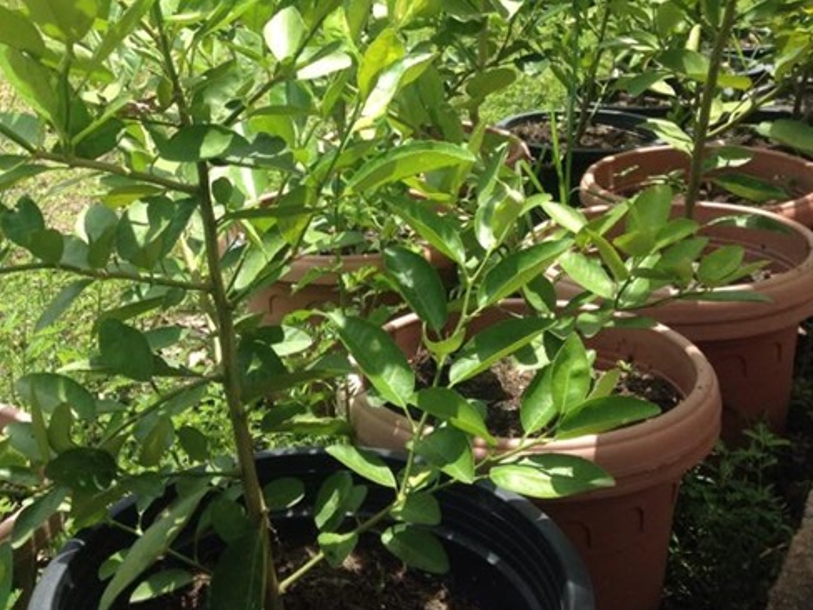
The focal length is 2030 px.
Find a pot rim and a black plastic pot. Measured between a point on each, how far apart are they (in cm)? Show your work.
Pot rim: pixel (622, 442), depth: about 177.4 cm
Black plastic pot: pixel (577, 152), depth: about 278.2 cm
Difference across the image: about 26.1 cm
Depth difference = 278.2 - 177.4 = 100.8 cm
Distance = sqrt(difference across the image^2 + depth difference^2) = sqrt(26.1^2 + 100.8^2) = 104.1 cm
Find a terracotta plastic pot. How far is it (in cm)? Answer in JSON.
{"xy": [633, 470], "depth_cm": 178.0}
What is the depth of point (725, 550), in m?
1.982
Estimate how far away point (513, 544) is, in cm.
160.3
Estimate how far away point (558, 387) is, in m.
1.476
